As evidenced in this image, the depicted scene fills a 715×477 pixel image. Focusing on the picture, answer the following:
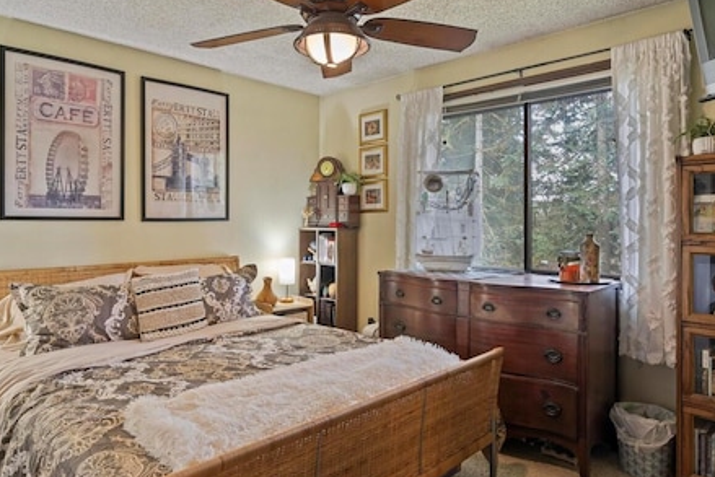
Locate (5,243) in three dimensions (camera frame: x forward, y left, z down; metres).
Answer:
(3.07, 2.24, 0.03)

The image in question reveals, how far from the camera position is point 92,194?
11.1 ft

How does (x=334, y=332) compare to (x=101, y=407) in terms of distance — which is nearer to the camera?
(x=101, y=407)

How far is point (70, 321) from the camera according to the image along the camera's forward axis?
8.76 ft

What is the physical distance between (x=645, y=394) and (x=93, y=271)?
3.68 m

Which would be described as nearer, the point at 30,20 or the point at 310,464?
the point at 310,464

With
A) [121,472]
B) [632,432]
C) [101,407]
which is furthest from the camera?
[632,432]

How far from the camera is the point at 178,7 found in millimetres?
2827

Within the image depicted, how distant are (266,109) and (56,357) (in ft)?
9.06

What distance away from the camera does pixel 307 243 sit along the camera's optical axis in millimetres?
4732

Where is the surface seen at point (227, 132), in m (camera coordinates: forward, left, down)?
(4.14, 1.13, -0.92)

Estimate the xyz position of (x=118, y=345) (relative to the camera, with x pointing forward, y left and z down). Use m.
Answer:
(2.68, 1.32, 0.59)

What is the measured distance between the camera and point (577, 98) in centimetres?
327

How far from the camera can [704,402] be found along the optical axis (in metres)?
2.43

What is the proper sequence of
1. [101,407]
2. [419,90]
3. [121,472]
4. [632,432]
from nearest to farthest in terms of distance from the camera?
[121,472]
[101,407]
[632,432]
[419,90]

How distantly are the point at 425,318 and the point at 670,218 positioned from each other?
1565mm

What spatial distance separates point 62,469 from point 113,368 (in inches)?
31.7

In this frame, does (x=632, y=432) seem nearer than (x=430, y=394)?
No

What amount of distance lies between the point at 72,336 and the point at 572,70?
346 cm

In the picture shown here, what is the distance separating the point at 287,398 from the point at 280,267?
2642mm

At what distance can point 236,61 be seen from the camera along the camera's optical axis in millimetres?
3813

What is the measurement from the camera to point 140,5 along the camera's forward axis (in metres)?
2.81

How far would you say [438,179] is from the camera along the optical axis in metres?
3.77
